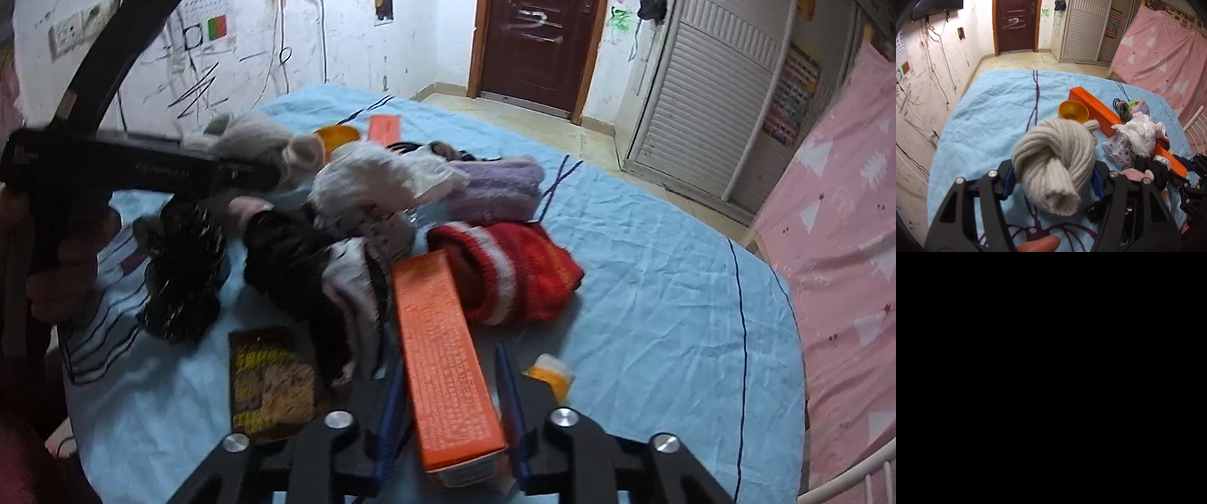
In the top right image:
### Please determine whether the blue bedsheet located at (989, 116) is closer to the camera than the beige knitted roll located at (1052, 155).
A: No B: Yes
A: No

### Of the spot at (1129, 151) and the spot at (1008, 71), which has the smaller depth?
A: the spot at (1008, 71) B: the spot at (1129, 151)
B: the spot at (1129, 151)

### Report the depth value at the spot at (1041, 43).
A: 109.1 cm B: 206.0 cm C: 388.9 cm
B: 206.0 cm

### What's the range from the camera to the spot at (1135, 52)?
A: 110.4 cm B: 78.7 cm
A: 110.4 cm

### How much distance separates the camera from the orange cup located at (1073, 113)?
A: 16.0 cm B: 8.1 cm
A: 16.0 cm

